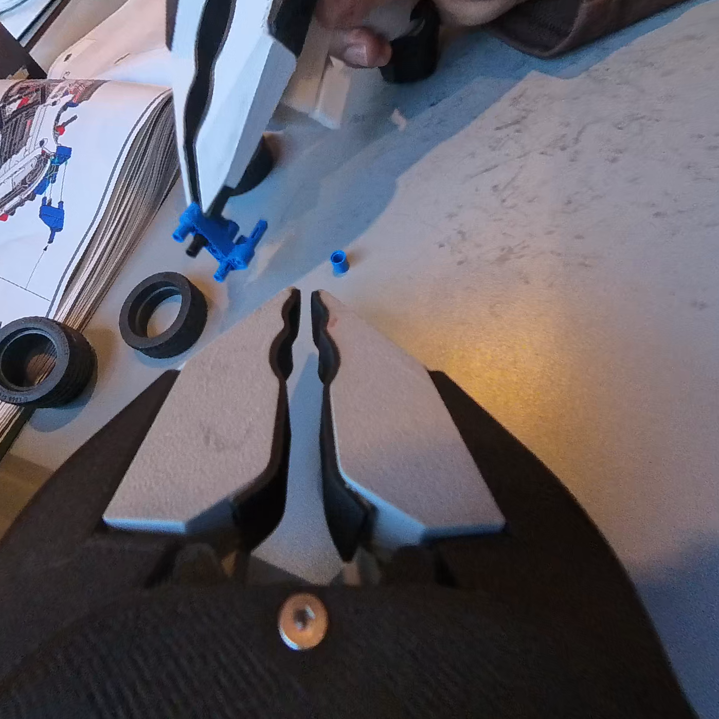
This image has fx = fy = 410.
Report the depth value at the loose blue pin at (339, 263).
1. 18.2cm 2. 8.3cm
1. 18.2cm
For this image, determine the depth of the open instruction booklet at (28, 212).
1. 90.6cm 2. 44.3cm 3. 21.7cm 4. 10.6cm
3. 21.7cm
checking depth order, the spot at (575, 197) or the spot at (718, 535) nearer the camera?
1. the spot at (575, 197) 2. the spot at (718, 535)
2. the spot at (718, 535)
I'm wondering how far the spot at (158, 192) is from the loose blue pin at (339, 263).
1. 13.4cm 2. 2.7cm 3. 4.6cm 4. 7.9cm
1. 13.4cm
Distance of the blue assembly at (221, 239) from camera < 7cm?
1. No 2. Yes
1. No
Looking at this photo, what's the depth of the spot at (531, 282)?
1. 10.3cm 2. 17.0cm 3. 6.3cm
2. 17.0cm
